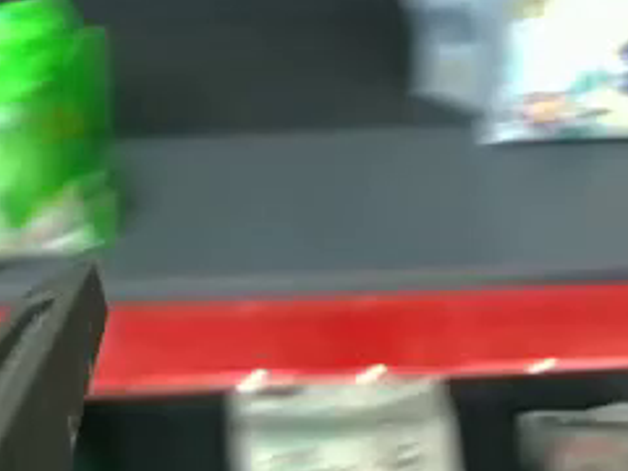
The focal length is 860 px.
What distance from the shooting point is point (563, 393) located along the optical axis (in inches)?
32.69

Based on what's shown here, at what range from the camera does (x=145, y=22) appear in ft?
2.11

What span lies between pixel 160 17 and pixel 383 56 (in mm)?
173

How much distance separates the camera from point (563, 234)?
0.42 meters

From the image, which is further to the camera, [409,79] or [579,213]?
[409,79]

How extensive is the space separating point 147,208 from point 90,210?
4.3cm

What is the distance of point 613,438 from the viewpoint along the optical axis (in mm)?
775

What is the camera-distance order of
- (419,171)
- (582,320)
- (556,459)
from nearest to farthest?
(582,320) < (419,171) < (556,459)

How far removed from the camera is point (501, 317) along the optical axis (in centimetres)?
38.8

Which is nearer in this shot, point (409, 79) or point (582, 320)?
point (582, 320)

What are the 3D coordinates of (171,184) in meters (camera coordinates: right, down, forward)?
(-0.078, -0.027, 0.483)

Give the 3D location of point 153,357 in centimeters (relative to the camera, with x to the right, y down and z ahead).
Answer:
(-7.4, 5.7, 39.6)

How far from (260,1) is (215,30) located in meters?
0.04

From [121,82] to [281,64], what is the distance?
0.10 metres

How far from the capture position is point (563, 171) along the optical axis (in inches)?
18.25

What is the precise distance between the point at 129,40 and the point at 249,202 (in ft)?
0.71

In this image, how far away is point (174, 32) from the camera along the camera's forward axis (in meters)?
0.63

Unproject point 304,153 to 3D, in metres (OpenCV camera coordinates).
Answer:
(-0.005, -0.046, 0.499)

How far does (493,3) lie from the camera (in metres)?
0.46

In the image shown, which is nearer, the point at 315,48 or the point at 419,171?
the point at 419,171

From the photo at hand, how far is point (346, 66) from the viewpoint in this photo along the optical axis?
22.60 inches

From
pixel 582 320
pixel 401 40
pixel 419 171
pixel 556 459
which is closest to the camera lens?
pixel 582 320

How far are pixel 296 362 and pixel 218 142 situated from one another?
170 mm
